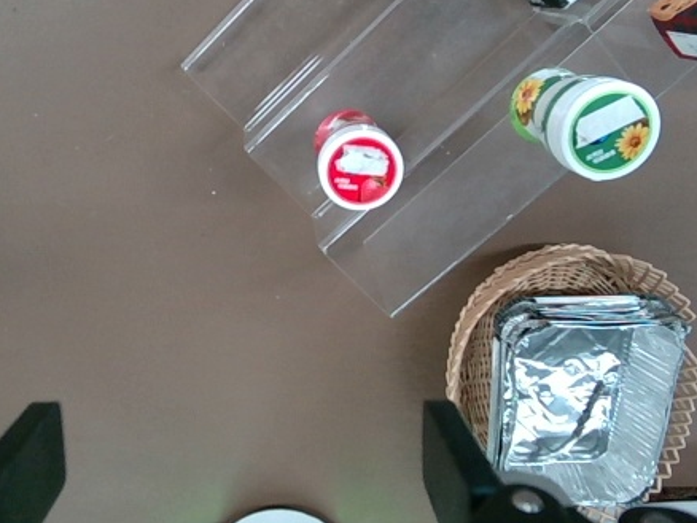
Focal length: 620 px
[request] Listing them left to right as the camera sees them, which should I name first, the green gum or the red-lidded canister?
A. the red-lidded canister
B. the green gum
[reply] A. the red-lidded canister
[request] If a robot sorting these two by position mixed up its rule and ordered them left-to-right instead of right-to-left, which comes first, the red-lidded canister or the green gum?
A. the green gum
B. the red-lidded canister
[reply] B. the red-lidded canister
